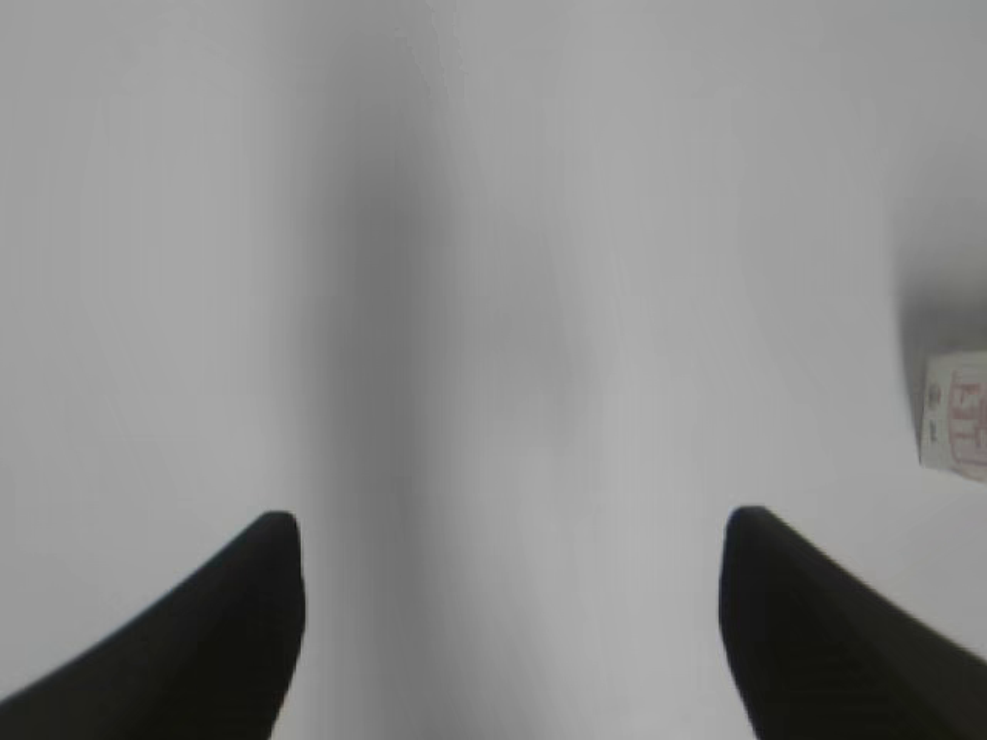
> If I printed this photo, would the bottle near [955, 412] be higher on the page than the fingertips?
Yes.
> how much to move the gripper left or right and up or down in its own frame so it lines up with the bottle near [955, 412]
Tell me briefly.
It's 18.0 cm right and 5.9 cm down.
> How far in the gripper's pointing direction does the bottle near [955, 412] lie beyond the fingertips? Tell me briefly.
The bottle near [955, 412] is 17.8 cm ahead.
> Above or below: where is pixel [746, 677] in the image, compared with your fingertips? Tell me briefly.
In the image, pixel [746, 677] is below the fingertips.
